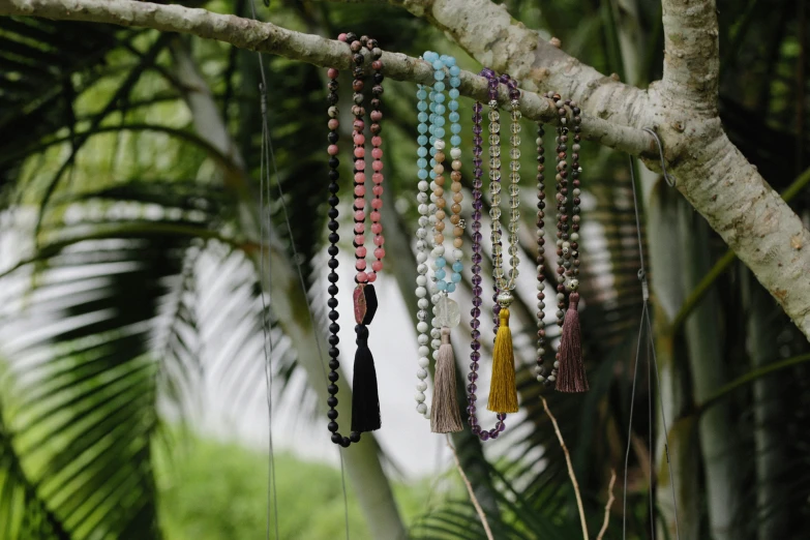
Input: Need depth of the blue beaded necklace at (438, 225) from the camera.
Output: roughly 39.7 inches
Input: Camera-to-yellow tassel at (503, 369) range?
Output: roughly 40.4 inches
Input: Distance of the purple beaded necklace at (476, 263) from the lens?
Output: roughly 41.1 inches
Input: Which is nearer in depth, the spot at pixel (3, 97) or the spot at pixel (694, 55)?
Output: the spot at pixel (694, 55)
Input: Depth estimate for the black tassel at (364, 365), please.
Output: roughly 38.4 inches
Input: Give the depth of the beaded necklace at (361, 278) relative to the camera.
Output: roughly 38.1 inches
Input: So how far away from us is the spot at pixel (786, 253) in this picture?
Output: roughly 37.8 inches
